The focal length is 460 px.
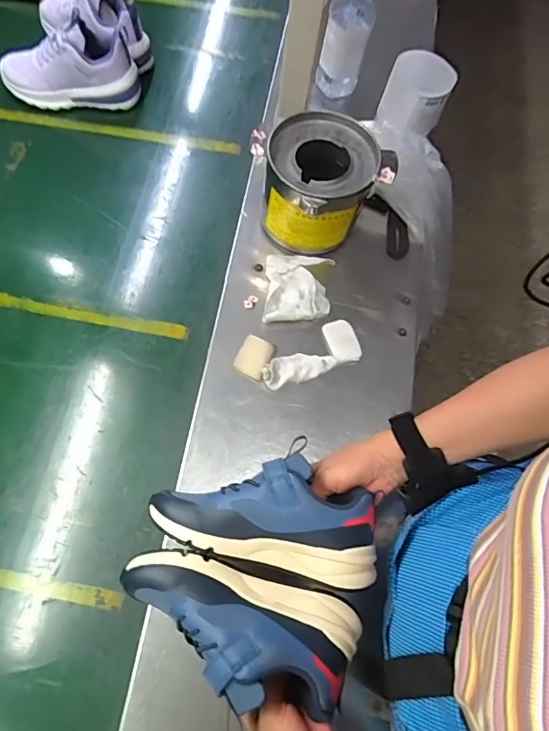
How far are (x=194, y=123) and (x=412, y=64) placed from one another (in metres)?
0.333

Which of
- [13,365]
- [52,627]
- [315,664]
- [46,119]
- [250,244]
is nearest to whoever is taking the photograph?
[315,664]

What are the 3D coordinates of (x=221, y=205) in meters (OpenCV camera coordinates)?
(-0.086, -0.240, 0.727)

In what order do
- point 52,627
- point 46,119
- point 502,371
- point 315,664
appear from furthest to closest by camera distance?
point 46,119
point 52,627
point 502,371
point 315,664

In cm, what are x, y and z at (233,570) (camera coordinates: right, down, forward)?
(-3.7, 18.0, 38.2)

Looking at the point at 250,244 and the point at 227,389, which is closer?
the point at 227,389

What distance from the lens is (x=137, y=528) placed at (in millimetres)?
506

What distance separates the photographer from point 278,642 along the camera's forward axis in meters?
0.342

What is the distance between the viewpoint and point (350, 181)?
620 mm

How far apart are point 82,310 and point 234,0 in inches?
27.79

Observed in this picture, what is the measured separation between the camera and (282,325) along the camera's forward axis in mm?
624

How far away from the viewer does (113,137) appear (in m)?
0.769

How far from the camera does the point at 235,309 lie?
622 mm

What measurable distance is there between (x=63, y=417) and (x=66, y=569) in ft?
0.609

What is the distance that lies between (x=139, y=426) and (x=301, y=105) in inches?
19.25

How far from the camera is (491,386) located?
1.317 feet

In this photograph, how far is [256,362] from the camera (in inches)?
23.02

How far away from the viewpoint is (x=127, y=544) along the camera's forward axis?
49.7cm

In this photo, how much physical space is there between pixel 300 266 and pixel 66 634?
1.769 feet

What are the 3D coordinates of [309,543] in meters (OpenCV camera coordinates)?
(0.029, 0.155, 0.387)

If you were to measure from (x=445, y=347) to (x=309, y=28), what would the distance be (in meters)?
1.016

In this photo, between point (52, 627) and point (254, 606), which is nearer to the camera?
point (254, 606)

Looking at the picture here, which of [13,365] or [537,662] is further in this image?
[13,365]
